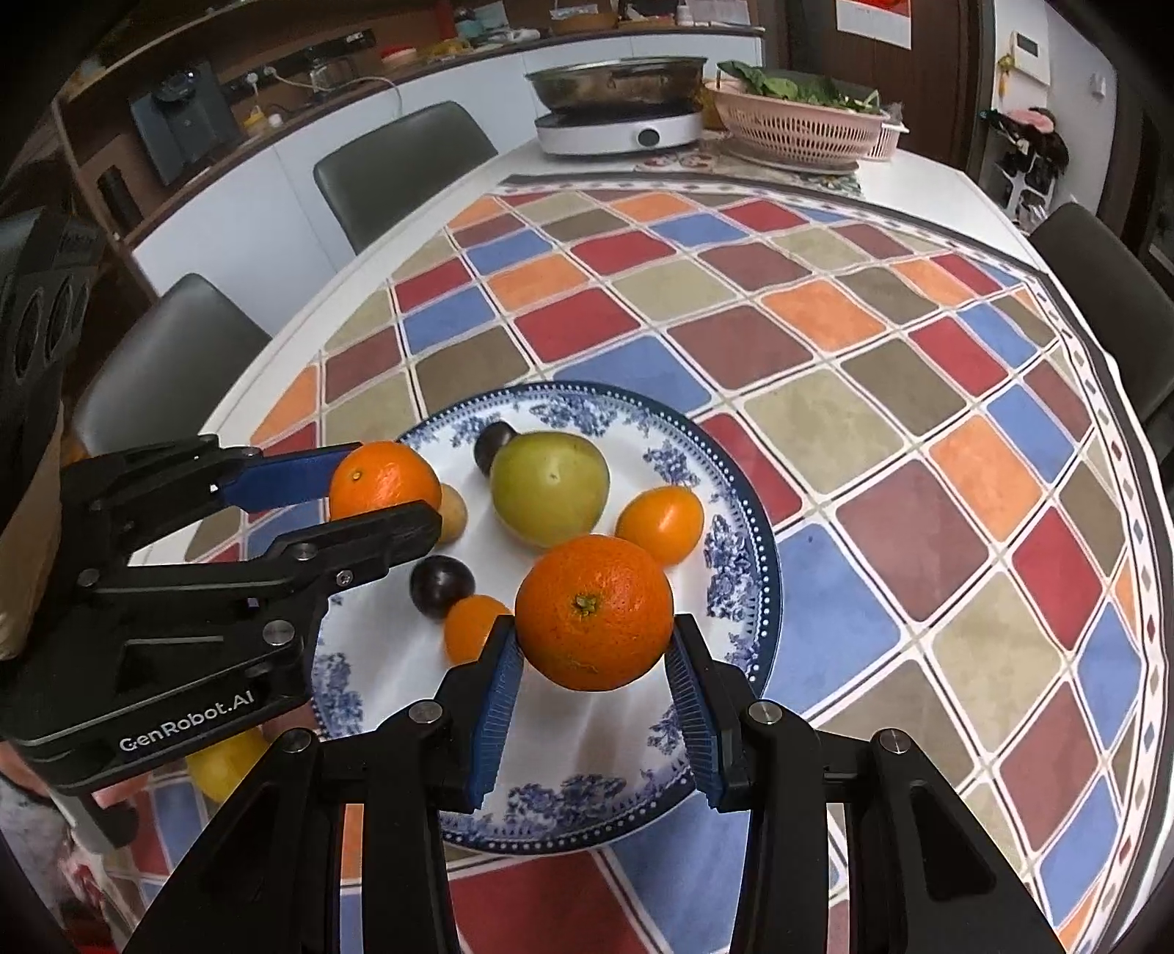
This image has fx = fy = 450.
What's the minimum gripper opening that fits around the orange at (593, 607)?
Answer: approx. 3.9cm
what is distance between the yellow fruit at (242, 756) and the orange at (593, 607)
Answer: approx. 18.2cm
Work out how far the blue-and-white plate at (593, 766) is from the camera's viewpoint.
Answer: approx. 14.2cm
